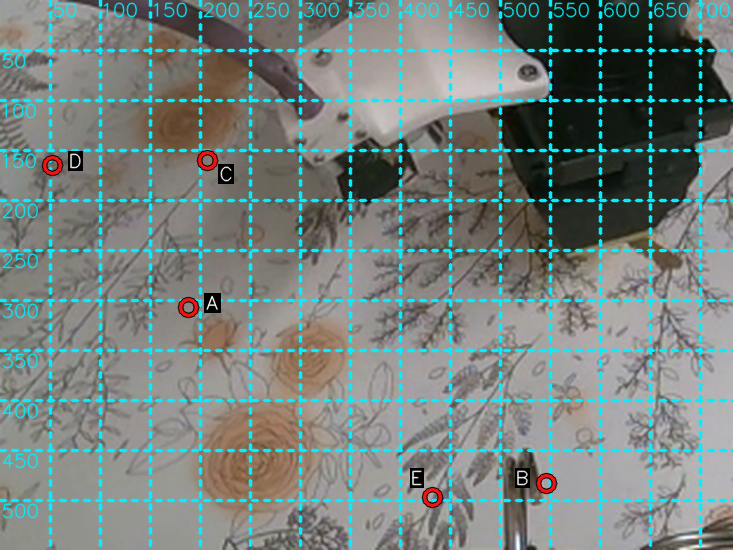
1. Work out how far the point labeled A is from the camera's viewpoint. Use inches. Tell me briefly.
It's 14 in away.
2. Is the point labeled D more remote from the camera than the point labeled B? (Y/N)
Y
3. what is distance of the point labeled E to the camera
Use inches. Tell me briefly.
The camera is 12 in from the point labeled E.
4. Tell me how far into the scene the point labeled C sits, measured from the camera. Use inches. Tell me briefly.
Approximately 16 in.
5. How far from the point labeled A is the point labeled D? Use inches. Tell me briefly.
I'd say 4 in.
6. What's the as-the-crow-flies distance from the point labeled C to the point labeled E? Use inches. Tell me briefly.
approx 7 in
